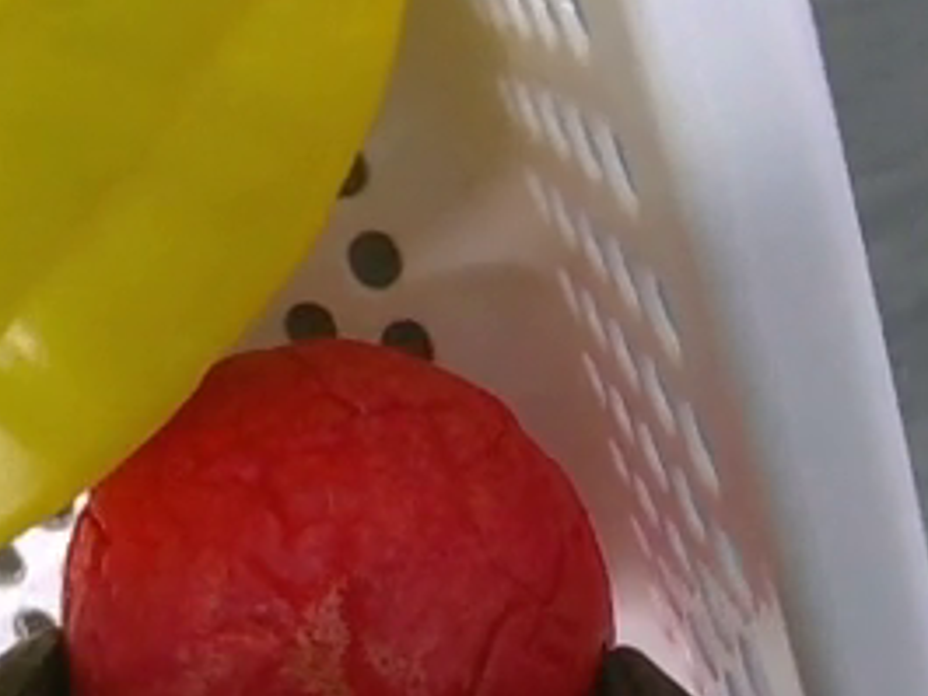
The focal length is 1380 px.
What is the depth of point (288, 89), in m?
0.120
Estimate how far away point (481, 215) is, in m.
0.164
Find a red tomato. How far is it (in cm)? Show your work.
Pixel: (337, 655)
Edges: (68, 659), (600, 659)
Span in pixels = 600 − 68 = 532 px
Actual span ≈ 5.1 cm
Distance = focal length × actual span ÷ span in pixels = 1380 × 5.1 ÷ 532 = 13.2 cm
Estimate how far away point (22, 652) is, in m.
0.139
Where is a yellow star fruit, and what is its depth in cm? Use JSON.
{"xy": [19, 134], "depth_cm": 11.2}
